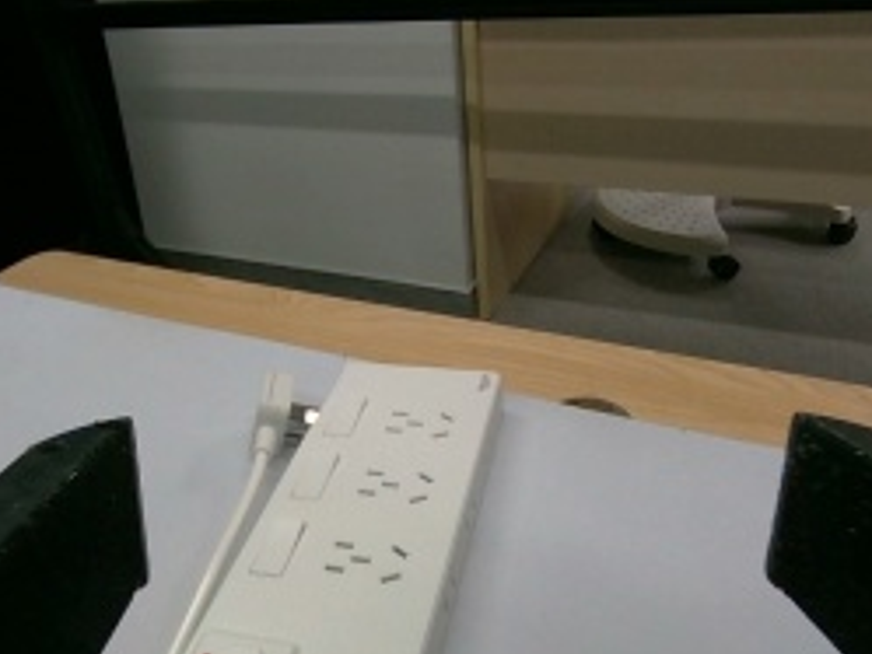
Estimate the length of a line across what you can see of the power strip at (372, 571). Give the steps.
Physical size ≈ 8.7 cm
Endpoints: (248, 538), (451, 592)
Size in the image = √((451 - 248)² + (592 - 538)²) = 210 px
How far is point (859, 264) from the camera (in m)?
1.686
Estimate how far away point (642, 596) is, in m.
0.301
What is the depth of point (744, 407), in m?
0.420
